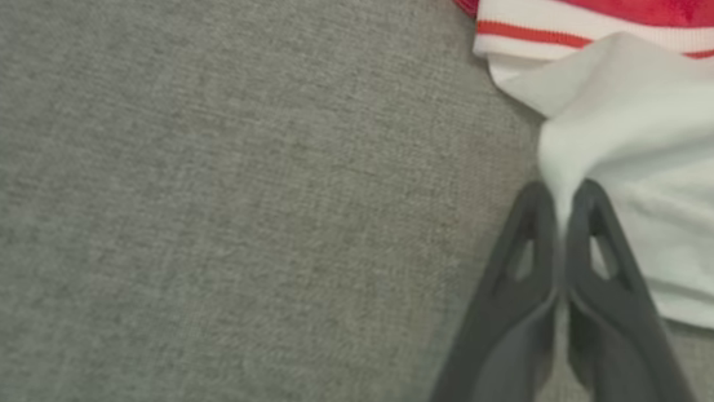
Tell me how far it is between pixel <306, 300> and pixel <345, 392>. Measure in cm. Round it. Don't use digits.
=> two centimetres
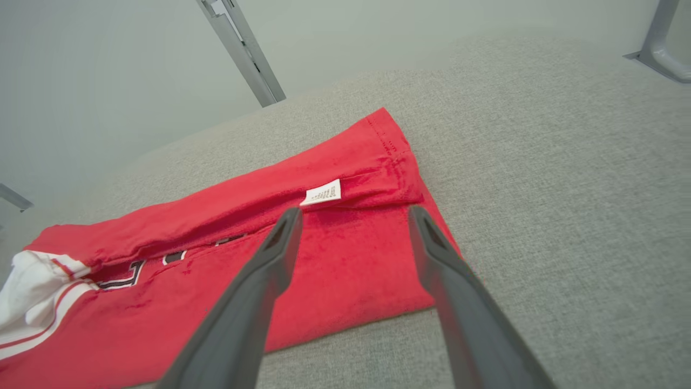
Tell me how far it is between pixel <283, 132> and pixel <49, 307>. Measure in cm. Round it. Don't use digits.
=> twenty-six centimetres
